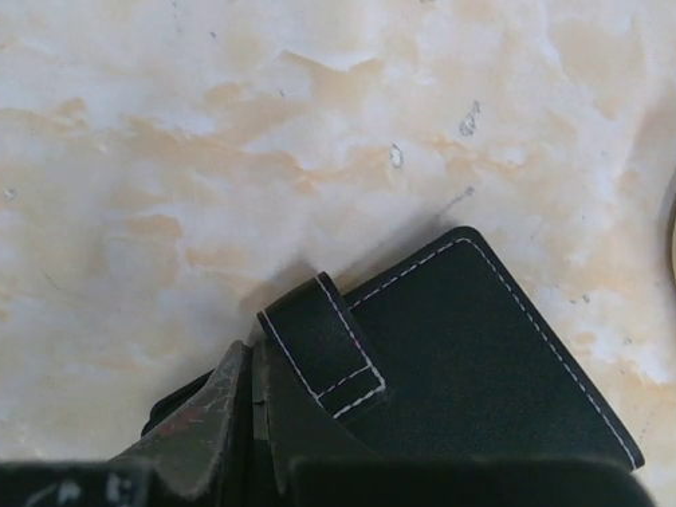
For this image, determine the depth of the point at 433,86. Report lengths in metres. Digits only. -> 0.17
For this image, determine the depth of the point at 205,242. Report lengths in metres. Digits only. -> 0.15
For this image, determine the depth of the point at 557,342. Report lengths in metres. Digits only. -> 0.16
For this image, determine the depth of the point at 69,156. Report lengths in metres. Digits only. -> 0.14
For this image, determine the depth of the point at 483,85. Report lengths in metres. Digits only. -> 0.17
